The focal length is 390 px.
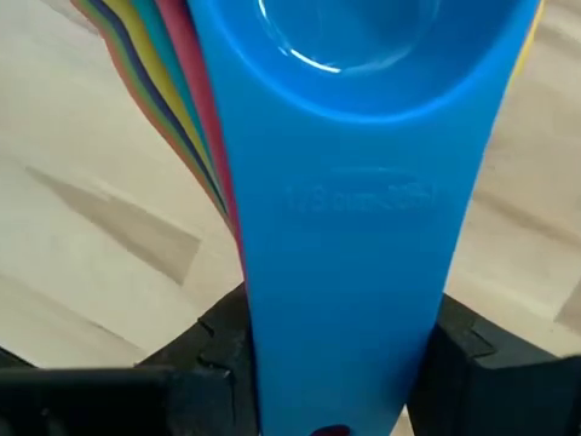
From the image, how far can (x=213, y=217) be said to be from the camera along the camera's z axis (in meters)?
0.225

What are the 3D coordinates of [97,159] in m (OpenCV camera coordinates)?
(-0.114, -0.035, 0.230)

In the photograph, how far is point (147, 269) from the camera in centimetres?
23.7

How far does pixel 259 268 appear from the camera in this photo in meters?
0.068

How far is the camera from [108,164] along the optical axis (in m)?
0.230

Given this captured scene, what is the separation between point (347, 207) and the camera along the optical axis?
0.208ft

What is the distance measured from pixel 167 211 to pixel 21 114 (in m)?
0.107

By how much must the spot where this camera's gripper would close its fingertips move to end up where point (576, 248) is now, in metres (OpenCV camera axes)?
(0.136, -0.003, 0.090)

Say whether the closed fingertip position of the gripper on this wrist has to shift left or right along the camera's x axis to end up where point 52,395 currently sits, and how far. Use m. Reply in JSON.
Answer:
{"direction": "left", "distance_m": 0.031}

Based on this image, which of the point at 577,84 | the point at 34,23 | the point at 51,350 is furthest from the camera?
the point at 51,350

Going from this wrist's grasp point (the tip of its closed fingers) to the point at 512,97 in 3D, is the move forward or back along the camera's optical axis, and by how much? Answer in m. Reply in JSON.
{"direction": "forward", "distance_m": 0.083}

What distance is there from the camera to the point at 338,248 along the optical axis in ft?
0.218

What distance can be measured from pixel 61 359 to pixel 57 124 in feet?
0.499

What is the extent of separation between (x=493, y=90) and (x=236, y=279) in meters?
0.188

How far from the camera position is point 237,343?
2.56 inches

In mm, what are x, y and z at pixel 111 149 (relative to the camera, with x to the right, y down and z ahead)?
(-104, -40, 228)

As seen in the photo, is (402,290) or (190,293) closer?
(402,290)

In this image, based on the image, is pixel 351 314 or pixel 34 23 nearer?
pixel 351 314

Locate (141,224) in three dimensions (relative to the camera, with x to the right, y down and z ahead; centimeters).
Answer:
(-8.9, 0.4, 23.2)

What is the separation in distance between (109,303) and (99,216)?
0.181ft

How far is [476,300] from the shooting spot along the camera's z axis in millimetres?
210

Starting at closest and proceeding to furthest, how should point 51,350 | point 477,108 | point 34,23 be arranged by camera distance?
point 477,108
point 34,23
point 51,350

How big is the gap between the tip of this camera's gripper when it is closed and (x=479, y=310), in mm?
141

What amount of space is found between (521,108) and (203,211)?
0.174 m

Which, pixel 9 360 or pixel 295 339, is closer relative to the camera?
pixel 295 339

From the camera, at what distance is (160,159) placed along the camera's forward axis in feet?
0.735

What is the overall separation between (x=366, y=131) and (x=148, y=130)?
19.2 cm
